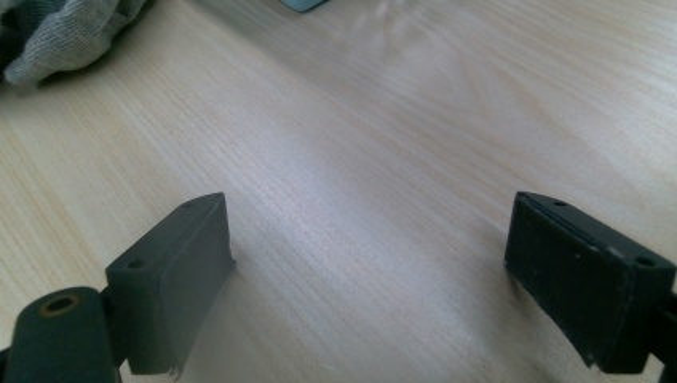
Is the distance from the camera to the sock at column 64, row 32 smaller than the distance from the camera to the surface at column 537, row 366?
nope

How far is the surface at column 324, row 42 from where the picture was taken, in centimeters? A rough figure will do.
15 cm

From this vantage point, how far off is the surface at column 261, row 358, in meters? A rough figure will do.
0.09 m

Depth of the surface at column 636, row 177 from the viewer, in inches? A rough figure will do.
4 in

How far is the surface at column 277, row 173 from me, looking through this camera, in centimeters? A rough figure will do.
12 cm

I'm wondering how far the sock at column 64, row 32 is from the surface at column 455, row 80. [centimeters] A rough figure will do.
15 cm

